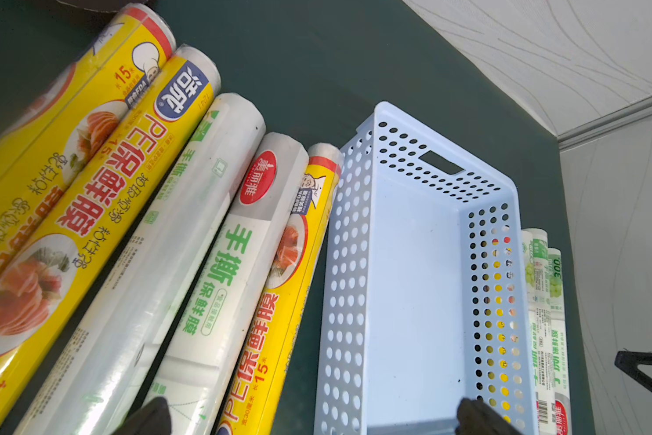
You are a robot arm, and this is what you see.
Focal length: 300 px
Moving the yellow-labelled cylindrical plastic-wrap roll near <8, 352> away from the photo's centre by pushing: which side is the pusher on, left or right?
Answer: Right.
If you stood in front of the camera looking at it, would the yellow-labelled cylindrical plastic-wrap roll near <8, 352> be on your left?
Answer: No.
